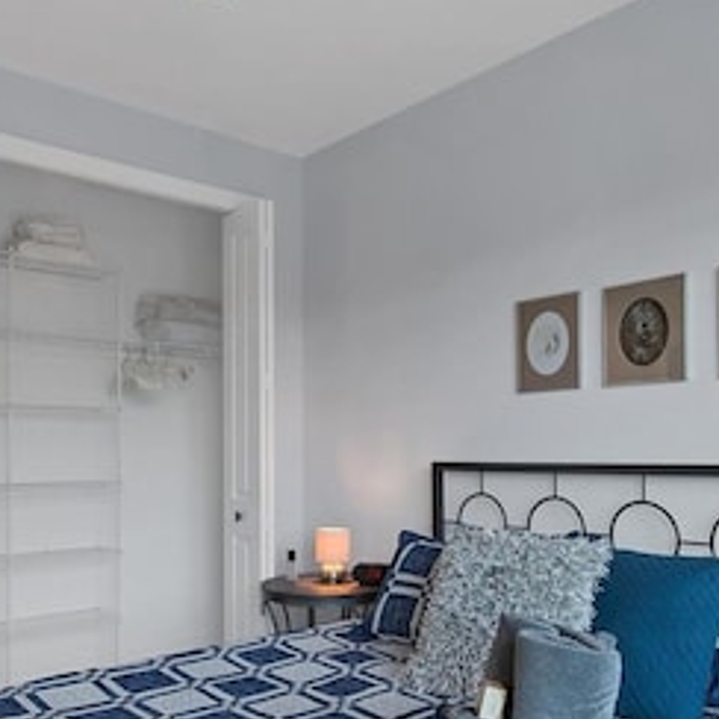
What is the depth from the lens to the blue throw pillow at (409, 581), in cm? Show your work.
Opposite edges: (419, 534), (388, 640)
Physical span across the view ~ 35.1 cm
Span in pixels = sqrt((419 - 388)**2 + (640 - 534)**2) = 110 px
Focal length ~ 840 px
Distance = focal length * physical span / span in pixels = 840 * 35.1 / 110 = 268.0 cm
